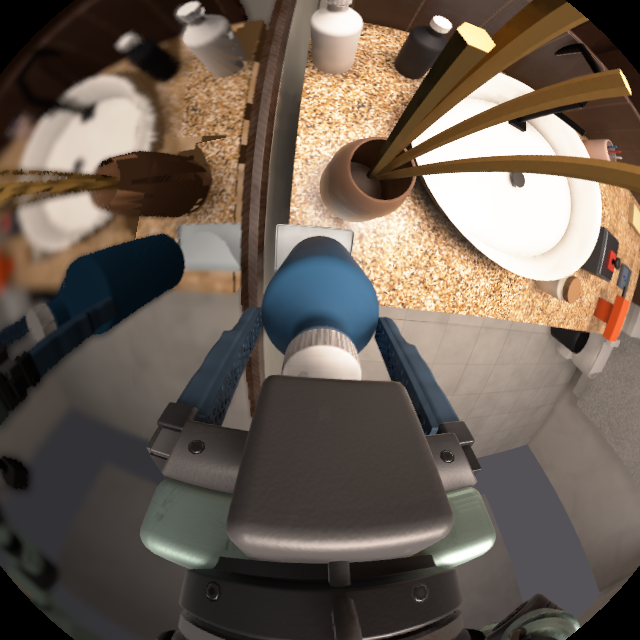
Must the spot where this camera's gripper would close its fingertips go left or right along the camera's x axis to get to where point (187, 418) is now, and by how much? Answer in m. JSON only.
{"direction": "left", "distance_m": 0.043}

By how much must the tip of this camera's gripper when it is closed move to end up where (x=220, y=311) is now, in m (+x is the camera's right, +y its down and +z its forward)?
(-0.118, -0.012, 0.105)

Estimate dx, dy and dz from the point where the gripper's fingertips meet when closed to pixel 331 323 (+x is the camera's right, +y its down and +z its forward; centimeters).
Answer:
(0.6, 0.0, -4.4)

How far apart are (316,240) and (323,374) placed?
0.165 metres

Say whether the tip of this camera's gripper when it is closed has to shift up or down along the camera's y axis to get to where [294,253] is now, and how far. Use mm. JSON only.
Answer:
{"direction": "up", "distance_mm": 56}

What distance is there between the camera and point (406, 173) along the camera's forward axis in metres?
0.162

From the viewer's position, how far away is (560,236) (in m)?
0.391

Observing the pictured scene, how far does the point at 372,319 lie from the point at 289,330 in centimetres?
5.5

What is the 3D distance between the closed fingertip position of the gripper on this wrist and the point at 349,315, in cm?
3.5

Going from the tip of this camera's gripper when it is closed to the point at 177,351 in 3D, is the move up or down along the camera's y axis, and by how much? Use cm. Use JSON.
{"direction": "down", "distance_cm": 2.4}

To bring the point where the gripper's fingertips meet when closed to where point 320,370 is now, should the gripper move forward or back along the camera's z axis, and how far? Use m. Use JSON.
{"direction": "back", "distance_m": 0.066}

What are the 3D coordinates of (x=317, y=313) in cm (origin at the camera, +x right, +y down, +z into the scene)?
(-0.1, -0.4, 13.2)

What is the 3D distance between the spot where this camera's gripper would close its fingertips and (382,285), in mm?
332

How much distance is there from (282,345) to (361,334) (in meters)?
0.051

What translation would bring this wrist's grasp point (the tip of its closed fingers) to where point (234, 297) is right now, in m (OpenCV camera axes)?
(-0.118, -0.033, 0.154)

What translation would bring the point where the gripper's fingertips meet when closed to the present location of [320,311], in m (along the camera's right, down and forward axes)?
(0.001, -0.007, -0.036)

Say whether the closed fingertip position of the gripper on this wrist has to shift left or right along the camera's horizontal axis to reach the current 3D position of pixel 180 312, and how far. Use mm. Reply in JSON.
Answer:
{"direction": "left", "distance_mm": 115}

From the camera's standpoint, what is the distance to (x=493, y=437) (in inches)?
82.78

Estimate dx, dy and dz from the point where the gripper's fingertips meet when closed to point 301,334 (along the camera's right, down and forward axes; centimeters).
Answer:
(-0.8, 0.5, -5.8)

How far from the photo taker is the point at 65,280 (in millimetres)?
63
